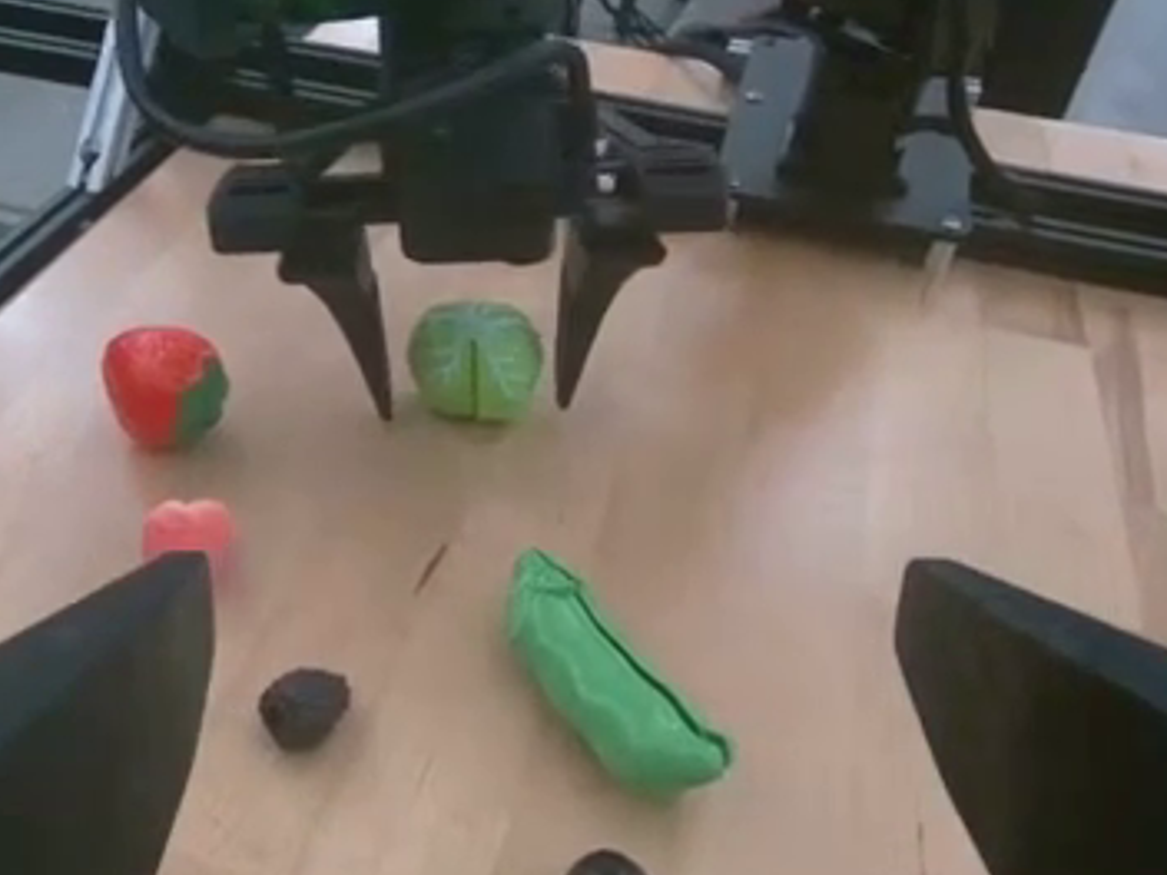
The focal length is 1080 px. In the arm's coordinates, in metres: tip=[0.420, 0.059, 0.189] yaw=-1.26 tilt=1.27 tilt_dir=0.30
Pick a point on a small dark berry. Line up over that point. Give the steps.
Small dark berry: at (303, 704)
Spot straight below the gripper: below the picture
Gap right in the picture ≈ -0.043 m
Gap up in the picture ≈ 0.125 m
Picture right, in the arm's axes = (cos(yaw), sin(yaw)) = (cos(-1.26), sin(-1.26)) = (0.306, -0.952)
Picture up, in the arm's axes = (-sin(yaw), cos(yaw)) = (0.952, 0.306)
Move = gap right × picture right + gap up × picture up = -0.043 × (0.306, -0.952) + 0.125 × (0.952, 0.306) = (0.106, 0.079) m
New position = tip + move = (0.420, 0.059) + (0.106, 0.079) = (0.526, 0.138) m
Length of the move = √(0.106² + 0.079²) = 0.132 m
Lined up before moving (within 0.02 m)? 0.132 ≥ 0.02, so no
